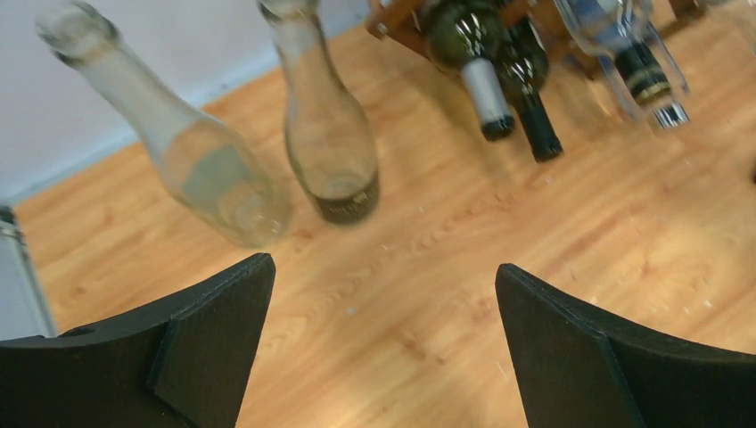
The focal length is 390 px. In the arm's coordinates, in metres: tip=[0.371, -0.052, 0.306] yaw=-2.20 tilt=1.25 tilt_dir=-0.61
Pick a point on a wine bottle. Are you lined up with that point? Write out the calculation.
Wine bottle: pixel (463, 30)
Going straight down, the gripper lands at: (397, 334)
Gap right in the picture ≈ 0.060 m
Gap up in the picture ≈ 0.248 m
Picture right, in the arm's axes = (cos(yaw), sin(yaw)) = (cos(-2.20), sin(-2.20)) = (-0.589, -0.808)
Picture up, in the arm's axes = (-sin(yaw), cos(yaw)) = (0.808, -0.589)
Move = gap right · picture right + gap up · picture up = 0.060 · (-0.589, -0.808) + 0.248 · (0.808, -0.589) = (0.165, -0.195) m
Target = tip + move = (0.371, -0.052) + (0.165, -0.195) = (0.536, -0.247) m
Length of the move = √(0.165² + (-0.195)²) = 0.255 m
Lined up (within 0.02 m)? 0.255 ≥ 0.02, so no
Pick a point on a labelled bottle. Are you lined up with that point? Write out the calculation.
Labelled bottle: pixel (332, 151)
Going straight down, the gripper lands at: (397, 334)
Gap right in the picture ≈ -0.051 m
Gap up in the picture ≈ 0.126 m
Picture right, in the arm's axes = (cos(yaw), sin(yaw)) = (cos(-2.20), sin(-2.20)) = (-0.589, -0.808)
Picture up, in the arm's axes = (-sin(yaw), cos(yaw)) = (0.808, -0.589)
Move = gap right · picture right + gap up · picture up = -0.051 · (-0.589, -0.808) + 0.126 · (0.808, -0.589) = (0.132, -0.033) m
Target = tip + move = (0.371, -0.052) + (0.132, -0.033) = (0.503, -0.085) m
Length of the move = √(0.132² + (-0.033)²) = 0.136 m
Lined up (within 0.02 m)? 0.136 ≥ 0.02, so no
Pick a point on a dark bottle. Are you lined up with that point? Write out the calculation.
Dark bottle: pixel (521, 62)
Going straight down, the gripper lands at: (397, 334)
Gap right in the picture ≈ 0.133 m
Gap up in the picture ≈ 0.276 m
Picture right, in the arm's axes = (cos(yaw), sin(yaw)) = (cos(-2.20), sin(-2.20)) = (-0.589, -0.808)
Picture up, in the arm's axes = (-sin(yaw), cos(yaw)) = (0.808, -0.589)
Move = gap right · picture right + gap up · picture up = 0.133 · (-0.589, -0.808) + 0.276 · (0.808, -0.589) = (0.145, -0.270) m
Target = tip + move = (0.371, -0.052) + (0.145, -0.270) = (0.516, -0.322) m
Length of the move = √(0.145² + (-0.270)²) = 0.306 m
Lined up (within 0.02 m)? 0.306 ≥ 0.02, so no
